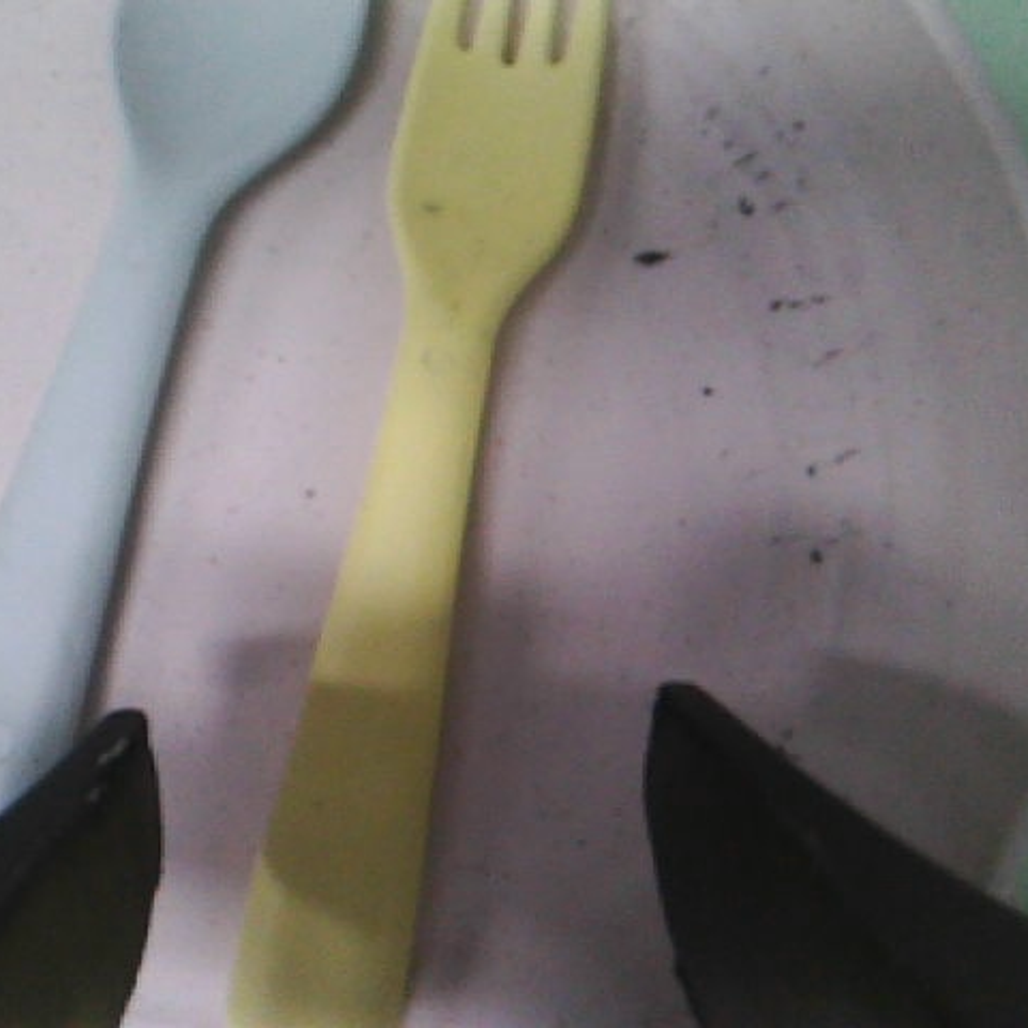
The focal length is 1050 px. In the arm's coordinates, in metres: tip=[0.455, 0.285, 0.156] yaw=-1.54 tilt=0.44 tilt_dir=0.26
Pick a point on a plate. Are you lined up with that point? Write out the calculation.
Plate: pixel (776, 476)
Going straight down, the gripper lands at: (433, 749)
Error right in the picture ≈ 0.046 m
Error up in the picture ≈ 0.034 m
Picture right, in the arm's axes = (cos(yaw), sin(yaw)) = (cos(-1.54), sin(-1.54)) = (0.031, -1.000)
Picture up, in the arm's axes = (-sin(yaw), cos(yaw)) = (1.000, 0.031)
Move = error right × picture right + error up × picture up = 0.046 × (0.031, -1.000) + 0.034 × (1.000, 0.031) = (0.035, -0.045) m
Target = tip + move = (0.455, 0.285) + (0.035, -0.045) = (0.490, 0.240) m
Distance to move = √(0.035² + (-0.045)²) = 0.057 m
Lined up (within 0.02 m)? 0.057 ≥ 0.02, so no
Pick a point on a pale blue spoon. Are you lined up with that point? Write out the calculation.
Pale blue spoon: pixel (223, 80)
Going straight down, the gripper lands at: (433, 749)
Error right in the picture ≈ -0.024 m
Error up in the picture ≈ 0.086 m
Picture right, in the arm's axes = (cos(yaw), sin(yaw)) = (cos(-1.54), sin(-1.54)) = (0.031, -1.000)
Picture up, in the arm's axes = (-sin(yaw), cos(yaw)) = (1.000, 0.031)
Move = error right × picture right + error up × picture up = -0.024 × (0.031, -1.000) + 0.086 × (1.000, 0.031) = (0.085, 0.027) m
Target = tip + move = (0.455, 0.285) + (0.085, 0.027) = (0.540, 0.312) m
Distance to move = √(0.085² + 0.027²) = 0.089 m
Lined up (within 0.02 m)? 0.089 ≥ 0.02, so no
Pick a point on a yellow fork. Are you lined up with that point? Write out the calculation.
Yellow fork: pixel (495, 129)
Going straight down, the gripper lands at: (433, 749)
Error right in the picture ≈ 0.010 m
Error up in the picture ≈ 0.079 m
Picture right, in the arm's axes = (cos(yaw), sin(yaw)) = (cos(-1.54), sin(-1.54)) = (0.031, -1.000)
Picture up, in the arm's axes = (-sin(yaw), cos(yaw)) = (1.000, 0.031)
Move = error right × picture right + error up × picture up = 0.010 × (0.031, -1.000) + 0.079 × (1.000, 0.031) = (0.079, -0.008) m
Target = tip + move = (0.455, 0.285) + (0.079, -0.008) = (0.534, 0.277) m
Distance to move = √(0.079² + (-0.008)²) = 0.079 m
Lined up (within 0.02 m)? 0.079 ≥ 0.02, so no
